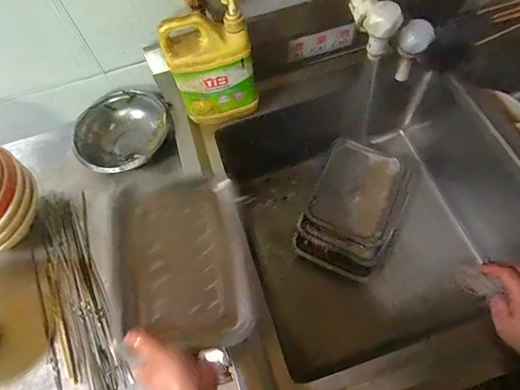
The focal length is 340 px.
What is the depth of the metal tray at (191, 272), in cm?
50.6
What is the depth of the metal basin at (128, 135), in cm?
77.8
